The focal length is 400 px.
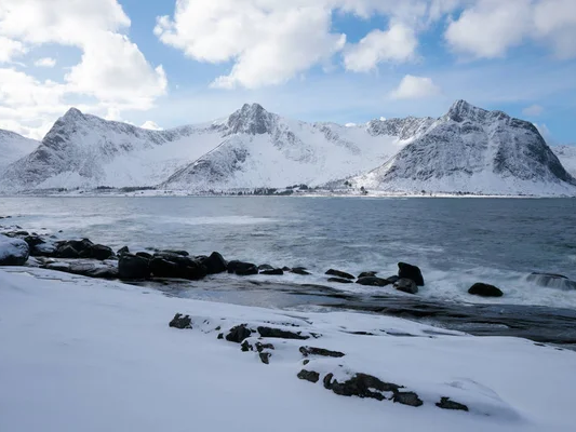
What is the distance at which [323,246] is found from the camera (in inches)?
1436

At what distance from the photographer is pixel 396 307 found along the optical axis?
16366 millimetres

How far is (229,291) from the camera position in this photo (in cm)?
1918

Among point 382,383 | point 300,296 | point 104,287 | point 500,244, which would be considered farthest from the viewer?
point 500,244

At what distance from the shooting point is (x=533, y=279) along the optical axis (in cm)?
2256

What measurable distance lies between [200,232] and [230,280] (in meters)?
27.9

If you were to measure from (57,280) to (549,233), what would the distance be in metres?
51.0

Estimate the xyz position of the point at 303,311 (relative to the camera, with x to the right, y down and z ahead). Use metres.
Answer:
(0.58, 3.62, 14.95)

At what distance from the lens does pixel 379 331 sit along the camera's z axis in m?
11.3

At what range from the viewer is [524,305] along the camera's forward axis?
1792 cm

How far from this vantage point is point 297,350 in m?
7.68

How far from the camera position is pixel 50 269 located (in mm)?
20430

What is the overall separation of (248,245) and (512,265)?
21.9m

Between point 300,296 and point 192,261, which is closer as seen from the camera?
point 300,296

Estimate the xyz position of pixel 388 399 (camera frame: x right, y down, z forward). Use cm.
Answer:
(147, 267, 573)

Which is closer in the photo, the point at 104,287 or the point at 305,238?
the point at 104,287

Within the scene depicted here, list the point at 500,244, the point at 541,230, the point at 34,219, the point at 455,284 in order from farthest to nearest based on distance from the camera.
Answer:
the point at 34,219 > the point at 541,230 > the point at 500,244 > the point at 455,284

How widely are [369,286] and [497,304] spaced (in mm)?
6135

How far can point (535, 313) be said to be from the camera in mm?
16184

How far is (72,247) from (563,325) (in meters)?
29.3

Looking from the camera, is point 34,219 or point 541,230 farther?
point 34,219

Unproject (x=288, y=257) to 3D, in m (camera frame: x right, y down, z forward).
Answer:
(0.01, 3.25, 30.84)

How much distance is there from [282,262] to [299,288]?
8.91 m
